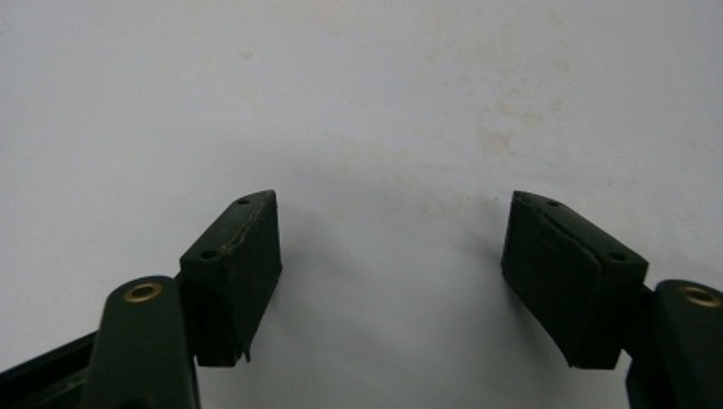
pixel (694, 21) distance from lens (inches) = 7.0
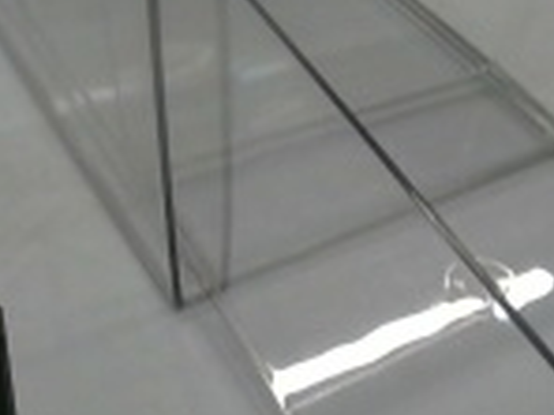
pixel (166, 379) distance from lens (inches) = 7.9
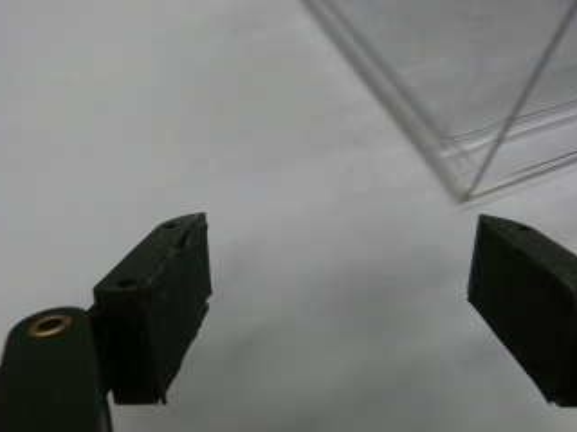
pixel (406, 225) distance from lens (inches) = 5.5
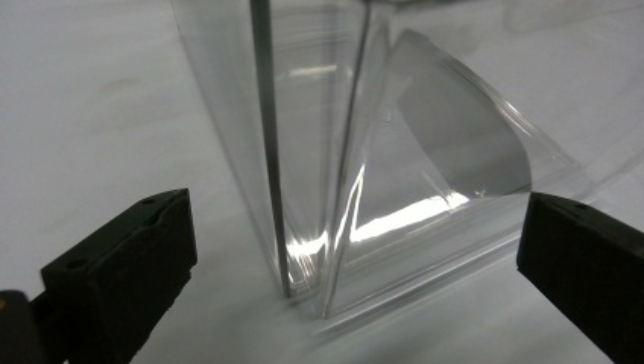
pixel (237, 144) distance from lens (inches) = 6.2
